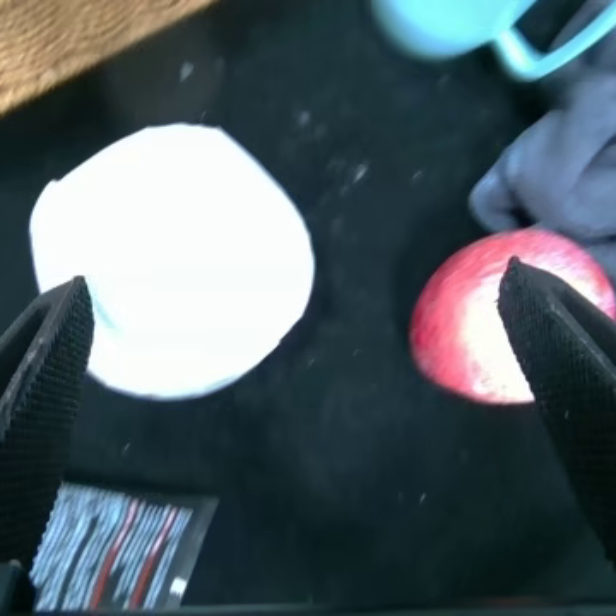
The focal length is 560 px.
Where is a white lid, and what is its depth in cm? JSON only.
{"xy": [168, 221], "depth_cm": 20.1}
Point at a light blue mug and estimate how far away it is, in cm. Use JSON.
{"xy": [438, 28], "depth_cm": 23.8}
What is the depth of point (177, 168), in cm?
20.6
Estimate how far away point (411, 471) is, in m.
0.237
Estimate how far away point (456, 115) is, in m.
0.261
